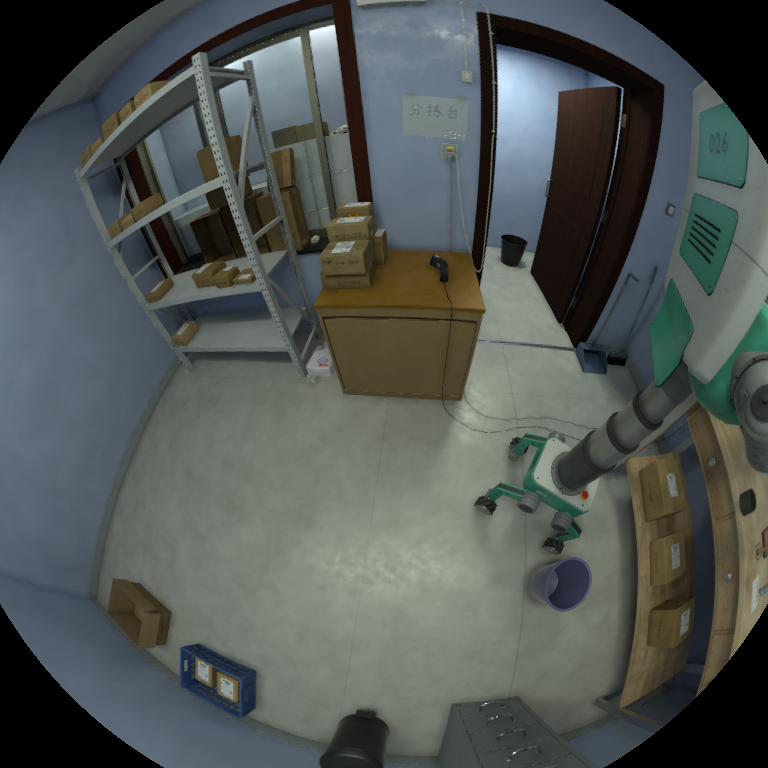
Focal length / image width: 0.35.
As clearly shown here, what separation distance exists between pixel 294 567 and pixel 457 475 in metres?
0.98

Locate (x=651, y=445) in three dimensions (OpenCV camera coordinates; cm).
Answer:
(193.6, 44.5, 119.5)

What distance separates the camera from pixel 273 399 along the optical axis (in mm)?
1709

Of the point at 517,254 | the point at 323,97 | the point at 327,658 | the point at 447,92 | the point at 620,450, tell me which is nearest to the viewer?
the point at 620,450

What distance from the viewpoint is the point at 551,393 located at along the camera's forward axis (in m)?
1.56

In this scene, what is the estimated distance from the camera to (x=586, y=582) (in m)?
0.68

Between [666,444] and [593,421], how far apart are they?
696mm

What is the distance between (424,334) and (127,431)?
2.37m

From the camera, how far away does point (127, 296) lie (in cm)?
133.6

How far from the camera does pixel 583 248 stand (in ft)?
4.64

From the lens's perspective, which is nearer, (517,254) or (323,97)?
(323,97)

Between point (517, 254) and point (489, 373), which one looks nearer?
point (489, 373)

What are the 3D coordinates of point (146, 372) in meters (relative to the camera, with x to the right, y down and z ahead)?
(-2.032, -0.098, 1.643)

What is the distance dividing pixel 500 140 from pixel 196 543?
4.32 m

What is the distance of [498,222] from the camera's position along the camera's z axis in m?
2.63

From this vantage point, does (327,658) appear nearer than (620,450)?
No

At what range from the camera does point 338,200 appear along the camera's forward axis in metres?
1.46

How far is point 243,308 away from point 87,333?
134.4cm

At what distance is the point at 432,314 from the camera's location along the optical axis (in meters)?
1.10

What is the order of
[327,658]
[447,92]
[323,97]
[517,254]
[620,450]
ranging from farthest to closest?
[517,254]
[323,97]
[327,658]
[447,92]
[620,450]

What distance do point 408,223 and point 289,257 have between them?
79.7 cm

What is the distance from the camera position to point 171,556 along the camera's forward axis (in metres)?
1.03

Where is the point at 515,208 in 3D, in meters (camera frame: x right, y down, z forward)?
(1.564, -2.088, 2.423)
